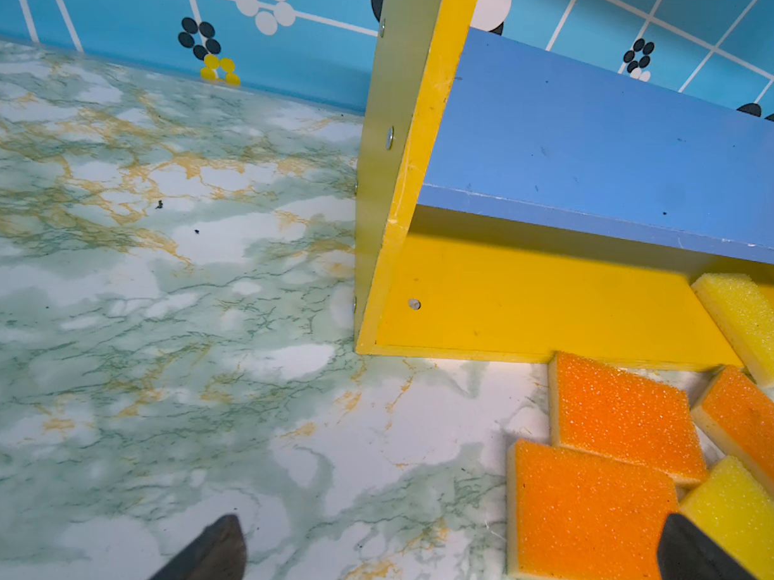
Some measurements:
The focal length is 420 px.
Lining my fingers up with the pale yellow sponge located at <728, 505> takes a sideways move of 199 millimeters right.
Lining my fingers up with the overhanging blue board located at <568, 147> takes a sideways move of 80 millimeters right.
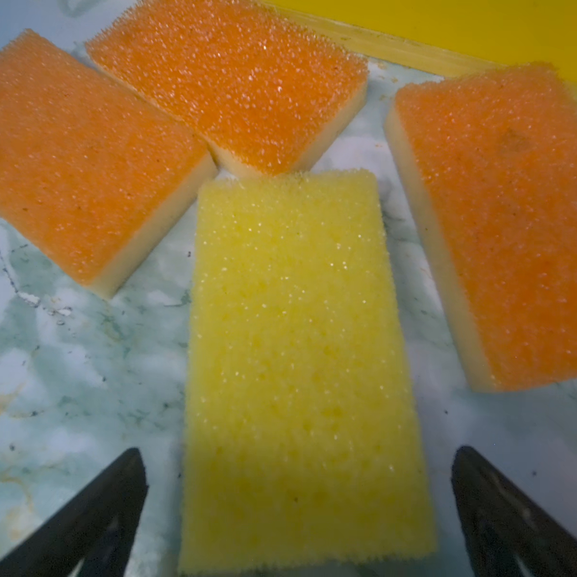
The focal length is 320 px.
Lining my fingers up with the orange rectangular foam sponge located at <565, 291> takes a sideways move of 93 millimeters right.
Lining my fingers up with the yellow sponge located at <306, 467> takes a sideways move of 5 millimeters right.
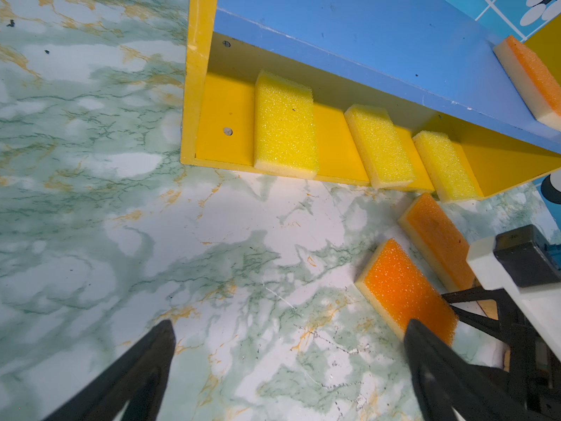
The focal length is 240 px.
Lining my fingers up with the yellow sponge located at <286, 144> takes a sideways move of 2 millimeters right.
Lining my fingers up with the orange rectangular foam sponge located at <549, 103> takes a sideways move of 300 millimeters right.
